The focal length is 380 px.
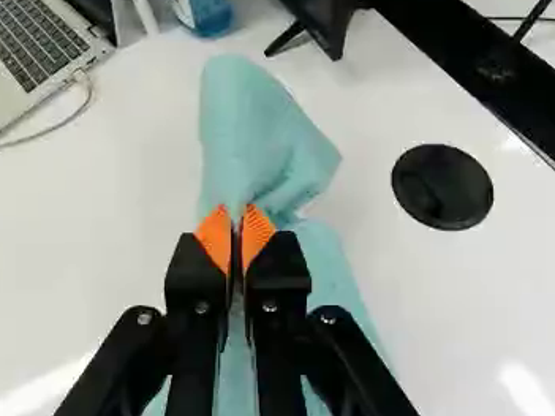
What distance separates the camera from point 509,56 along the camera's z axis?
449 mm

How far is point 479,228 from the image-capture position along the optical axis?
1.206ft

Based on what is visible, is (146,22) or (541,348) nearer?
(541,348)

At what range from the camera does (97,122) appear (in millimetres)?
430

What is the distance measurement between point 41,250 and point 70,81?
8.78 inches

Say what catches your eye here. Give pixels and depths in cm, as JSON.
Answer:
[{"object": "laptop", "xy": [16, 27], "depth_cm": 48.0}, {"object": "white bench", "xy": [46, 266], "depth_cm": 36.8}, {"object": "green towel", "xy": [252, 125], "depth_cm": 18.5}]

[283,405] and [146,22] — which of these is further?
[146,22]

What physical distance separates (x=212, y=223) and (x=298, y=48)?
371 millimetres

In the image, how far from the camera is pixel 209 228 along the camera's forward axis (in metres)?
0.153

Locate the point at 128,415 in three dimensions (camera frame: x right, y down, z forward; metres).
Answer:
(-0.044, 0.060, 0.115)

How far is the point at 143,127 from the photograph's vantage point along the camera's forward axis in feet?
1.394

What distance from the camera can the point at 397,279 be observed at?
35.3 cm

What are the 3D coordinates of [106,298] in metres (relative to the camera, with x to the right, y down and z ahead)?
(-0.162, 0.085, 0.355)

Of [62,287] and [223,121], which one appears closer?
[223,121]

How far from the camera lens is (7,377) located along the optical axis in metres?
0.333

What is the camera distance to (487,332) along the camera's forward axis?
0.335 meters

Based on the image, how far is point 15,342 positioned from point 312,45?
0.454 metres

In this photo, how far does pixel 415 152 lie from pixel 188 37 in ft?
1.051
